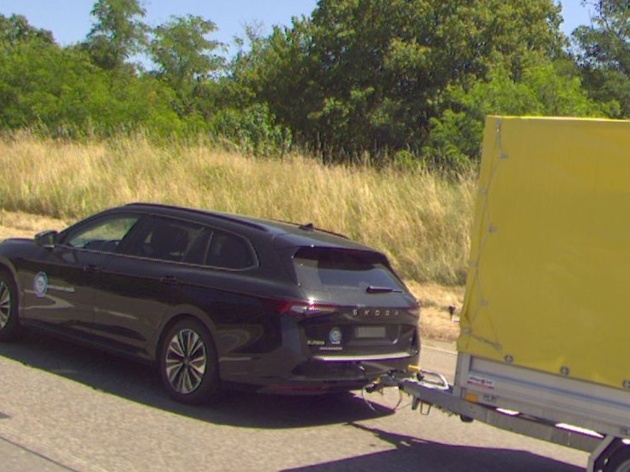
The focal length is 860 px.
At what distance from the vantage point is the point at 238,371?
6512mm

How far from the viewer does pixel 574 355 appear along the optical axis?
15.3 feet

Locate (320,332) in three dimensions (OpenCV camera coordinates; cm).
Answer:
(6, 63, 592)

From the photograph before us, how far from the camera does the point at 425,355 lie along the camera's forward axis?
592cm

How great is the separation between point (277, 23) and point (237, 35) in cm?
697

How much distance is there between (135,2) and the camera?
1819 inches

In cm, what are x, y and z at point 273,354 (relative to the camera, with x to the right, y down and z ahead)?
(-27, 80, 621)

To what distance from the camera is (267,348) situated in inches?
246

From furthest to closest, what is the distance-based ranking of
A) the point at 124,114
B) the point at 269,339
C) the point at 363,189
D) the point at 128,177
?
1. the point at 124,114
2. the point at 128,177
3. the point at 363,189
4. the point at 269,339

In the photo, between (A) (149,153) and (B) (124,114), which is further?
(B) (124,114)

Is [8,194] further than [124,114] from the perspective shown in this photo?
No

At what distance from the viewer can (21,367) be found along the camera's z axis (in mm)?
7590

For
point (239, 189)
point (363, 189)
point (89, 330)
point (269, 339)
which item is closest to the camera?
point (269, 339)

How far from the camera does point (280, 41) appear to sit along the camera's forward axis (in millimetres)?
32309

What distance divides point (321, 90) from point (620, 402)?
25287 mm

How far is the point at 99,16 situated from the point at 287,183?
28.7m

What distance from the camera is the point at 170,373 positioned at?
25.9ft

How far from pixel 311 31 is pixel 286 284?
26.6 m

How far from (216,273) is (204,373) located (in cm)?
73

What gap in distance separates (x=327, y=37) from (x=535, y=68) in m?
10.8

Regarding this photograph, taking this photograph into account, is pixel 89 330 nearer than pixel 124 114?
Yes

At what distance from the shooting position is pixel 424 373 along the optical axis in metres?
5.93

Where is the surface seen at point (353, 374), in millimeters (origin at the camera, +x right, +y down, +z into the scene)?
(266, 872, 5665)
